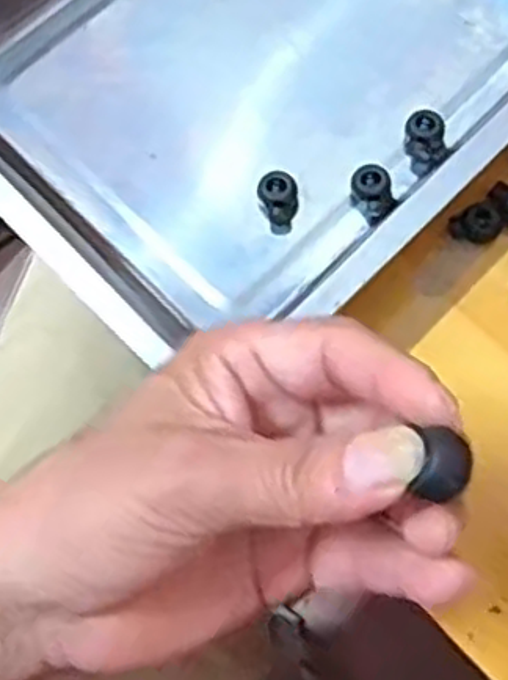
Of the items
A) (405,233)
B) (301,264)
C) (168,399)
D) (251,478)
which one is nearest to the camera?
(251,478)

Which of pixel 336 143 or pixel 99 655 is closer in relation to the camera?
pixel 99 655

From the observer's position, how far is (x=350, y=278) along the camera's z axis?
35.6 cm

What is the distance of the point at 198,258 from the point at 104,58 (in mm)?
116

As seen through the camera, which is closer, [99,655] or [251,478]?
[251,478]

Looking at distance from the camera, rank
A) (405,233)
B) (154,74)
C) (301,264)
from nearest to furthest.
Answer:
(405,233) → (301,264) → (154,74)

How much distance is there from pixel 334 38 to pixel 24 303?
0.195 metres

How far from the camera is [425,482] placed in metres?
0.219

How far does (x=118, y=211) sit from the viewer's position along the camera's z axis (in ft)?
1.387

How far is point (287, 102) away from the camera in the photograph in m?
0.427

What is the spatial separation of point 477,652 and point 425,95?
0.785ft

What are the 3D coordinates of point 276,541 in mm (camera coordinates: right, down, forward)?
(7, 57, 274)

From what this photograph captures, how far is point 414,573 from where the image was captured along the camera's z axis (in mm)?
246

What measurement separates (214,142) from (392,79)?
3.49 inches

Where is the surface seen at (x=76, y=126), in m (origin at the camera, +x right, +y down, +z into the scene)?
(-0.083, -0.101, 0.438)

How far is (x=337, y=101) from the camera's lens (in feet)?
1.395

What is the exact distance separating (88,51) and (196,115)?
6.4 centimetres

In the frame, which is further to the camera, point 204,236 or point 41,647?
point 204,236

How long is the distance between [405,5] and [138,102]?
136 millimetres

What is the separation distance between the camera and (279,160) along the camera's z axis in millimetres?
419

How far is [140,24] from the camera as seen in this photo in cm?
45.0

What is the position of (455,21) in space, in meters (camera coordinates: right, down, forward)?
(0.096, -0.152, 0.426)

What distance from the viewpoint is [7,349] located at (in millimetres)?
458
